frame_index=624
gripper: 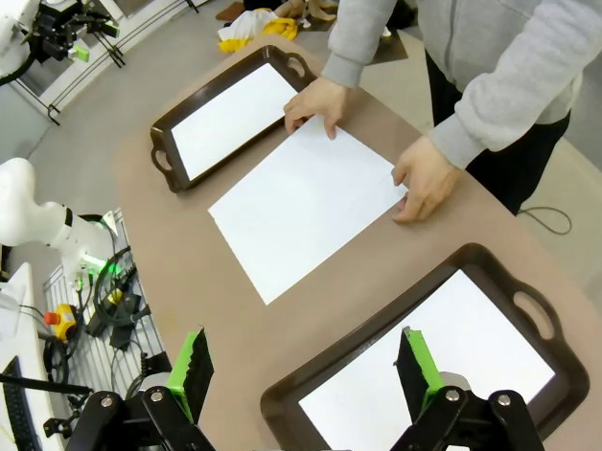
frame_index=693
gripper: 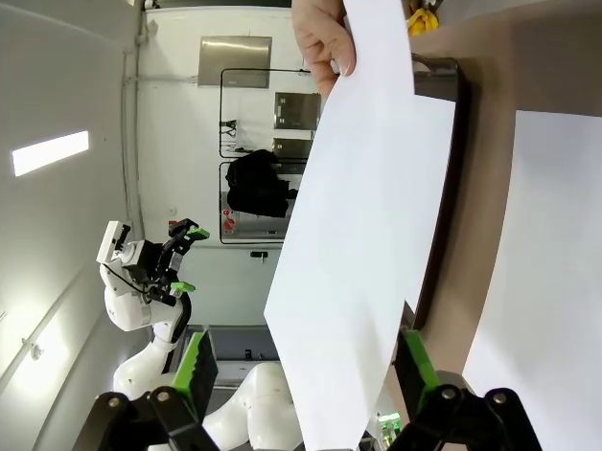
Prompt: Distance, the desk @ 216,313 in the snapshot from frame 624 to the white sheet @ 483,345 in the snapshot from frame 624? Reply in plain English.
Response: The distance is about 42.0 centimetres.

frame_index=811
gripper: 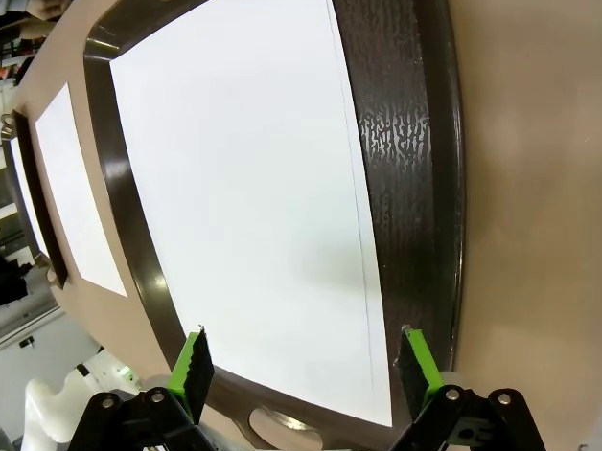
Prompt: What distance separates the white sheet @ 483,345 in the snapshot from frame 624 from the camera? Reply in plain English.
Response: Roughly 39.9 centimetres from the viewpoint.

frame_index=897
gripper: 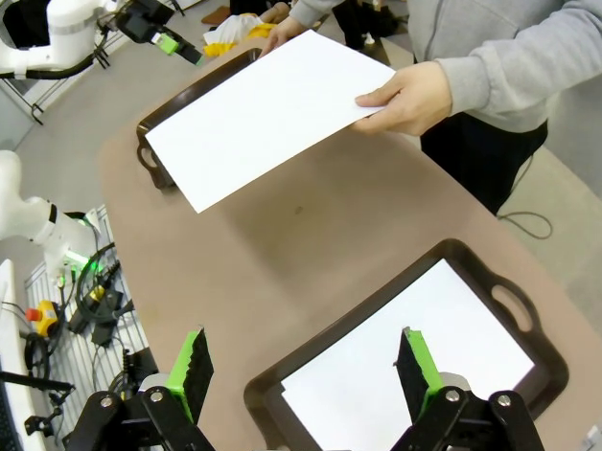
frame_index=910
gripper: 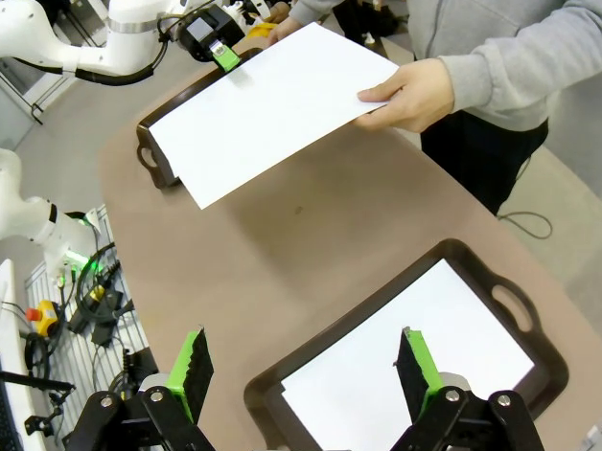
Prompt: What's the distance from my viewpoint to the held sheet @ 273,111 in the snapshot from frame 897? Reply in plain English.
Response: Approximately 42.6 centimetres.

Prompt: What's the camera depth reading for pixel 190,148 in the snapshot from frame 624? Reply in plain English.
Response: Roughly 75.5 centimetres.

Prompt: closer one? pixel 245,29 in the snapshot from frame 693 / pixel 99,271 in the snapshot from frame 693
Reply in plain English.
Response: Pixel 99,271 in the snapshot from frame 693 is the nearer one.

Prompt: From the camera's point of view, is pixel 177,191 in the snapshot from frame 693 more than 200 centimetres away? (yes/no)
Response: Yes.

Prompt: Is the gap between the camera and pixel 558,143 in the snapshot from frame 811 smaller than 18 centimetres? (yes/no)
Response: Yes.

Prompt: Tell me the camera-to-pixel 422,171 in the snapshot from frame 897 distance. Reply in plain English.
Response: It's 56.6 centimetres away.

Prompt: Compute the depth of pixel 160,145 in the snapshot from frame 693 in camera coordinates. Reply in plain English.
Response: Somewhere near 394.9 centimetres.

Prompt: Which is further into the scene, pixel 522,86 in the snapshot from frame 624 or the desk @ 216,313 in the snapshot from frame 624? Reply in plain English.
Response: The farther one is the desk @ 216,313 in the snapshot from frame 624.

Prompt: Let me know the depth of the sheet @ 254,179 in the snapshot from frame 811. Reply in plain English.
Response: Maybe 20.2 centimetres.

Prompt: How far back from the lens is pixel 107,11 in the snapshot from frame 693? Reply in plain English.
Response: Roughly 271.6 centimetres.

